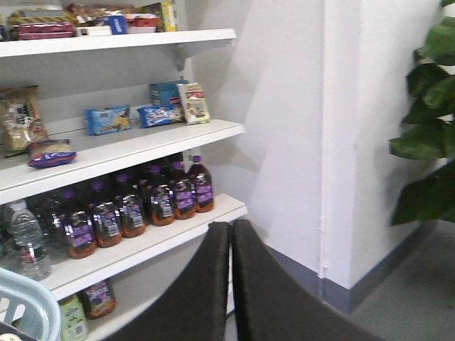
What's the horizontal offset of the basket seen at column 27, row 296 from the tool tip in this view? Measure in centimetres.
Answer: 18.7 left
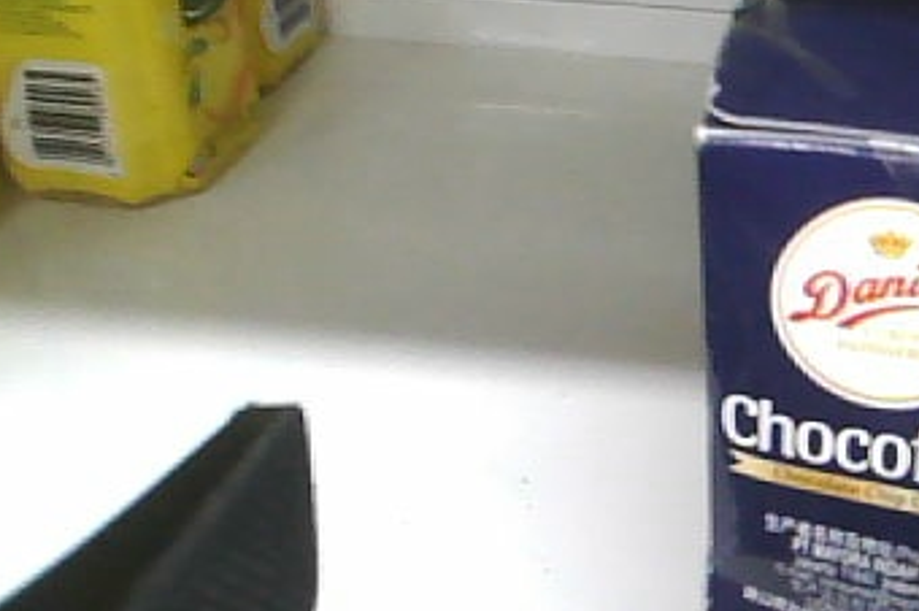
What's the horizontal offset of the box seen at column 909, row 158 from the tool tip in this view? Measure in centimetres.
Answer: 2.6 right
